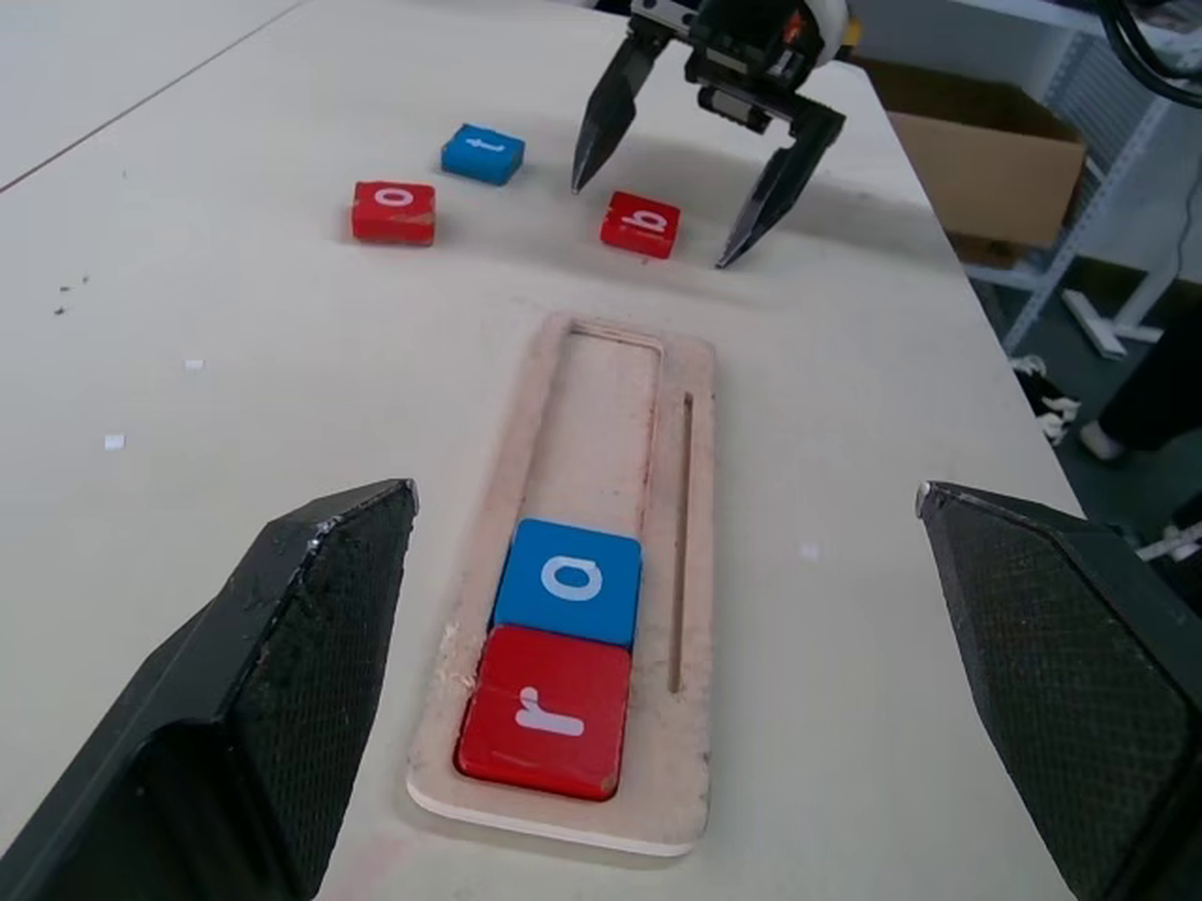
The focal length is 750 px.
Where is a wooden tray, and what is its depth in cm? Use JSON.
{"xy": [607, 445], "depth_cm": 22.1}
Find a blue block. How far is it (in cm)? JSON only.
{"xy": [570, 582], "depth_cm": 18.0}
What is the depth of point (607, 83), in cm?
30.9
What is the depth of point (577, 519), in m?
0.199
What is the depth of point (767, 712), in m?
0.171
